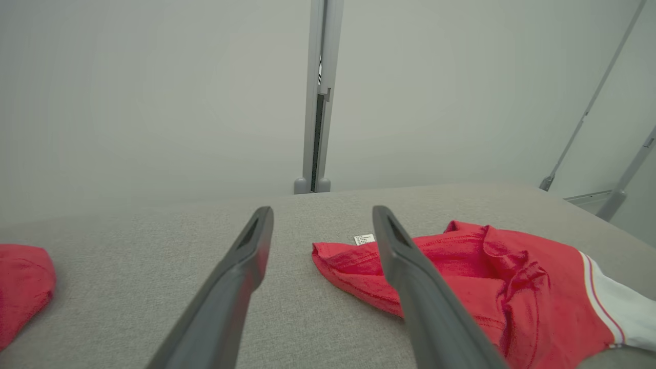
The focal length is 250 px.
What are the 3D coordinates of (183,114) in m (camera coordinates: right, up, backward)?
(-0.355, 0.202, -0.608)

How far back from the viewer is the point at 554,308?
0.244m

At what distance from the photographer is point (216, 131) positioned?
2.138 ft

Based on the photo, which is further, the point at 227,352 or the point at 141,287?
the point at 141,287

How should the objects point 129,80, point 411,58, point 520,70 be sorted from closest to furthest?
point 129,80
point 411,58
point 520,70

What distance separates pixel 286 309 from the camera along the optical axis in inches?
9.60

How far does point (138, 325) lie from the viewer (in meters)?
0.217

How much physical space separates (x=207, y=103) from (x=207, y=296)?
25.92 inches

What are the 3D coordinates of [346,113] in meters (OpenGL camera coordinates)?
(0.052, 0.237, -0.717)

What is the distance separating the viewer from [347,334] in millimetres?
226

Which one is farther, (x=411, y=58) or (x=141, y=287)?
(x=411, y=58)

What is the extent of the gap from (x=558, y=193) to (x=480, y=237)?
1290mm

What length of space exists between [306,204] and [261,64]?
397mm

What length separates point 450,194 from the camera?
1.681 feet

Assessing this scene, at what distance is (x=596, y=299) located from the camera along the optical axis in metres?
0.265

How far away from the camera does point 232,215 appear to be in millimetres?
382

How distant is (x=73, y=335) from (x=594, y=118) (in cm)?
154.9

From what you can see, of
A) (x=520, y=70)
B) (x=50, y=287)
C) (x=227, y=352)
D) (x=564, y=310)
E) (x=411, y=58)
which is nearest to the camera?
(x=227, y=352)

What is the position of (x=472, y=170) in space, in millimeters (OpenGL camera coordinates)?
(557, 99, -959)

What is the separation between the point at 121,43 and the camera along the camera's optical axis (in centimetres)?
50.4

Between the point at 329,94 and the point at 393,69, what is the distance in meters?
0.191

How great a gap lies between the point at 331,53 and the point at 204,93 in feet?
1.076

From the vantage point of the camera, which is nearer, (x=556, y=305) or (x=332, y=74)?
(x=556, y=305)
